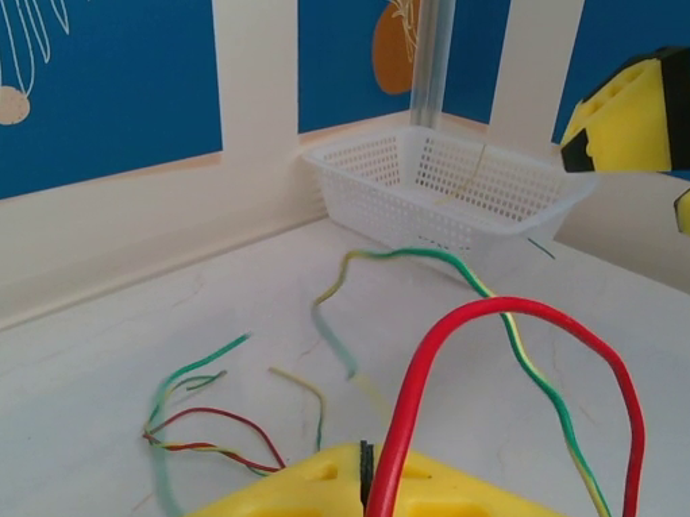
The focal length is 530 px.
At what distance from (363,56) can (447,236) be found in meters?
0.339

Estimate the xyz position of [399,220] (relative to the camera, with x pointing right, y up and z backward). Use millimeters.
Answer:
(69, 48, -679)

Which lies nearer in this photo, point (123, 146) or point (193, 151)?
point (123, 146)

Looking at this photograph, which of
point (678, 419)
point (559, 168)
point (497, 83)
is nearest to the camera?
point (678, 419)

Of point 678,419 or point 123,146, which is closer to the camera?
point 678,419

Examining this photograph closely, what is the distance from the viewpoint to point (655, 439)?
1.478 feet

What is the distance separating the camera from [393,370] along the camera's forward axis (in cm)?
52.0

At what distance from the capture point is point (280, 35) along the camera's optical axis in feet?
2.251

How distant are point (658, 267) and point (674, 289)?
0.063 metres

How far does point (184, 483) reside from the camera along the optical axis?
0.399 metres

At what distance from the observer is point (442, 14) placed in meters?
0.844

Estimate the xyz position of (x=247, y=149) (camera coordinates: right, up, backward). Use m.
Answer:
(-0.129, 0.145, -0.716)

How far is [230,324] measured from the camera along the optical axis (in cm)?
57.5

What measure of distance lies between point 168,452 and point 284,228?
0.438 m

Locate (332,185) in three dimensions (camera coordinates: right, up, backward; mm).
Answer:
(-16, 101, -742)

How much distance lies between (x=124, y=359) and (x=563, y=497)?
1.354 ft

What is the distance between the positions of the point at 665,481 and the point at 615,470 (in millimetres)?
39

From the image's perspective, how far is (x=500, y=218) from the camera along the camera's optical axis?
82.0 cm

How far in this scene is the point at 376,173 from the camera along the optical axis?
2.867 ft

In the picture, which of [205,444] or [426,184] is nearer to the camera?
[205,444]

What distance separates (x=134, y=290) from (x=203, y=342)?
13.7 centimetres

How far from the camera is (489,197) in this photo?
835 millimetres

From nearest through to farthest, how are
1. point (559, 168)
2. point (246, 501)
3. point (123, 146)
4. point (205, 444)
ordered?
point (246, 501)
point (205, 444)
point (123, 146)
point (559, 168)
